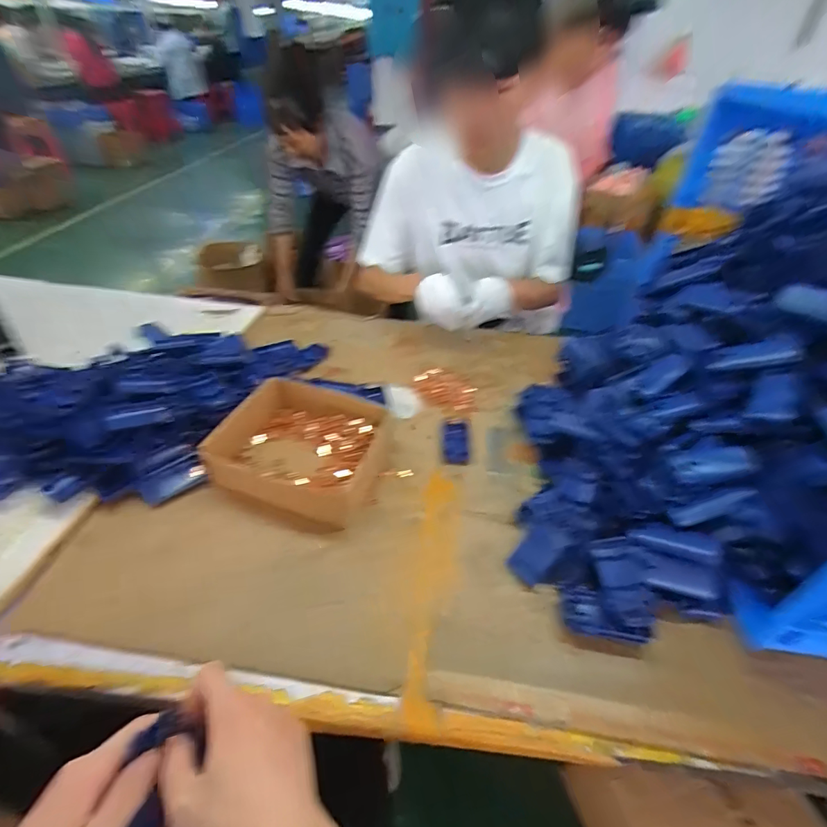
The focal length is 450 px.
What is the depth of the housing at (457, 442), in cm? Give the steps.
Edges: (456, 419), (455, 465)
True span: about 7.4 cm
Apparent span = sqrt((456 - 455)^2 + (465 - 419)^2) = 46 px
Depth = focal length * true span / apparent span = 450 * 7.4 / 46 = 72.4 cm
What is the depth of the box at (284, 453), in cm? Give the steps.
Edges: (213, 430), (373, 492)
True span: about 25.6 cm
Apparent span = sqrt((373 - 213)^2 + (492 - 430)^2) = 172 px
Depth = focal length * true span / apparent span = 450 * 25.6 / 172 = 67.0 cm
